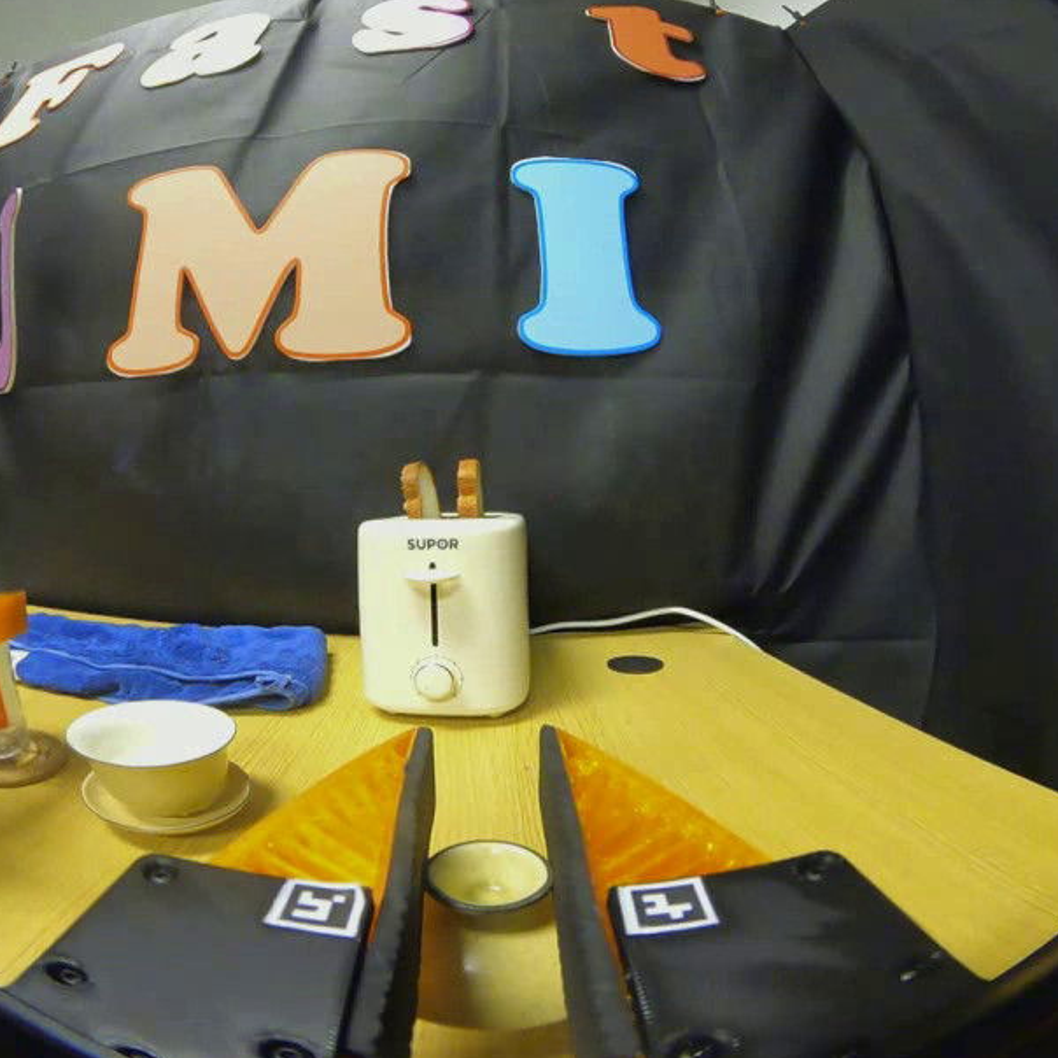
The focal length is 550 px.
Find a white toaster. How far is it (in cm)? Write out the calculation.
Location: (442, 561)
Edge pixels: (360, 608), (526, 604)
Span in pixels = √((526 − 360)² + (608 − 604)²) = 166 px
True span ≈ 12.2 cm
Depth = focal length × true span / span in pixels = 550 × 12.2 / 166 = 40.4 cm
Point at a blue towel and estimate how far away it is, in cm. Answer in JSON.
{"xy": [232, 666], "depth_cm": 41.1}
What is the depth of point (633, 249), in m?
0.595
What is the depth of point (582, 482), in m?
0.603
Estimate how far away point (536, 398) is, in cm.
59.9
